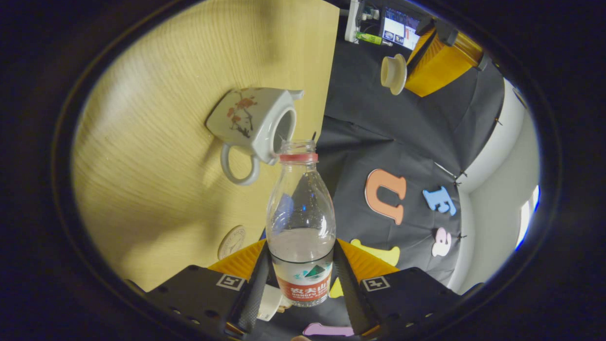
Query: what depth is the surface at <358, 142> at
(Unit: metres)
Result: That's 0.778 metres.
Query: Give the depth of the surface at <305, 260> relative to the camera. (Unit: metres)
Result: Roughly 0.104 metres from the viewpoint.
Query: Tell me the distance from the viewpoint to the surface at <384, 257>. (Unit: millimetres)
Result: Around 542 millimetres.
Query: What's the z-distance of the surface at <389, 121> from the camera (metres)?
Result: Somewhere near 0.750 metres.
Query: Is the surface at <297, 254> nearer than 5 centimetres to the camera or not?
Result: No.
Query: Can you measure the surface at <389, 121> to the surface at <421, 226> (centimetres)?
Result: They're about 64.9 centimetres apart.
